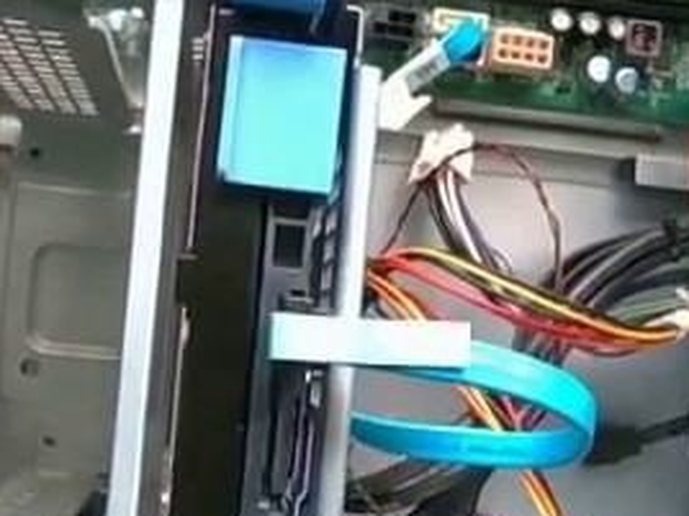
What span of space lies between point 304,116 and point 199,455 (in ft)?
0.208

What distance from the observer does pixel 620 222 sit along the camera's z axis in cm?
34.9

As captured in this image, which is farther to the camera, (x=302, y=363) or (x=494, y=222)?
(x=494, y=222)

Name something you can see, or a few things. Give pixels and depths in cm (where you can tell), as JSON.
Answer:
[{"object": "blue flat cable", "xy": [566, 404]}, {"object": "disk", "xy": [248, 376], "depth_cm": 18.2}]

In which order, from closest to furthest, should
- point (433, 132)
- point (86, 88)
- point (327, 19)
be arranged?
point (327, 19) → point (86, 88) → point (433, 132)

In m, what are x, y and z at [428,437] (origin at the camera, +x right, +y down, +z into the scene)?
(0.019, 0.041, 0.227)

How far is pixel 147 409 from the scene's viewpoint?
0.588ft

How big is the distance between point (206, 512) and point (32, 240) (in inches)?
6.79

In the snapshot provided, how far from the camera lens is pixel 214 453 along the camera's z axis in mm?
181

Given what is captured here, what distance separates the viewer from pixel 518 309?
26.7 cm

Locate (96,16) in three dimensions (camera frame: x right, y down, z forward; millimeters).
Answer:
(-53, -51, 218)

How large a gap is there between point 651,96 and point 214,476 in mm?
222

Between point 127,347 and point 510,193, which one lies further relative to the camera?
point 510,193

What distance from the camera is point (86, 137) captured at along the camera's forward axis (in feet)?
1.078

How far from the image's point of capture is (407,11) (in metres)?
0.323

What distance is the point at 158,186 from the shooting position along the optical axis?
0.183 meters

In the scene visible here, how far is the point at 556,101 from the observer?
1.112ft

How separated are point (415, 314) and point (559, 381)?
0.095 metres
